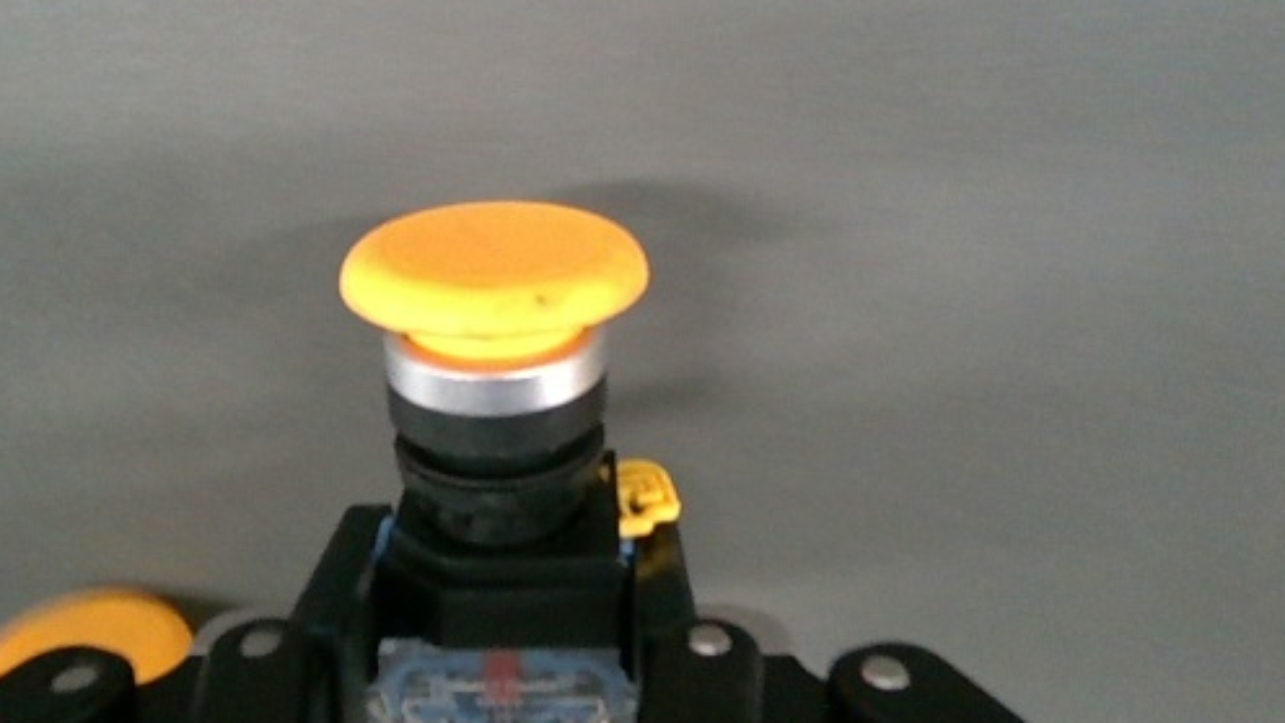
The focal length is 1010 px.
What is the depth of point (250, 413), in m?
0.196
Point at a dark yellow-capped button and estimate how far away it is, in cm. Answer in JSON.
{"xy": [485, 283], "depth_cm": 13.1}
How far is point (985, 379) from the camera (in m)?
0.197
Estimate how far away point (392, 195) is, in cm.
18.4
